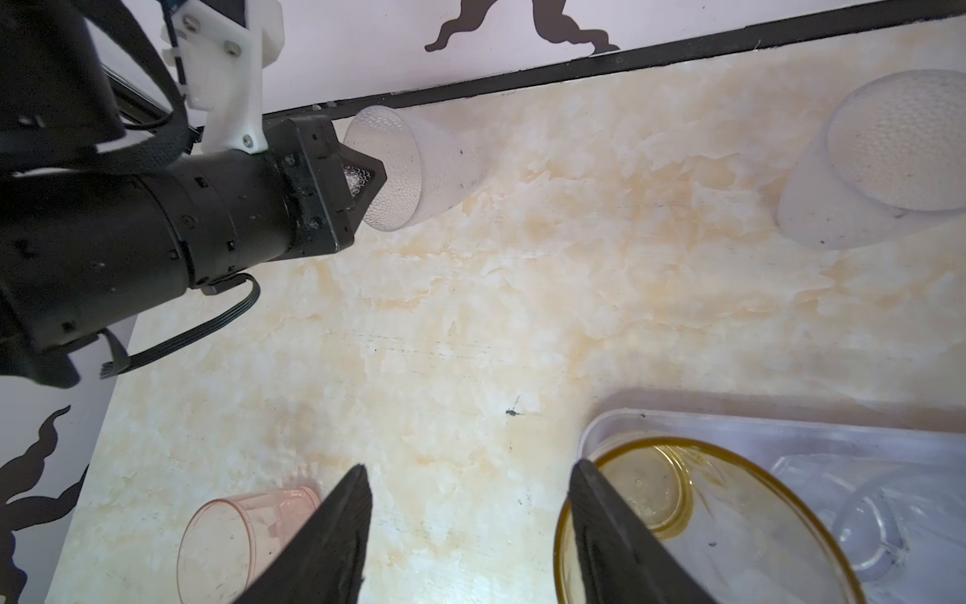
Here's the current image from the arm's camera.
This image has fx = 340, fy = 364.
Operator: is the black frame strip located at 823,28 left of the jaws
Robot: No.
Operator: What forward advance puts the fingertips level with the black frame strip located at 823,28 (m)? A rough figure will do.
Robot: Around 0.27 m.
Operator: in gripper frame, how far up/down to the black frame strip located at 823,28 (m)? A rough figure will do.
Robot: Up by 0.14 m.
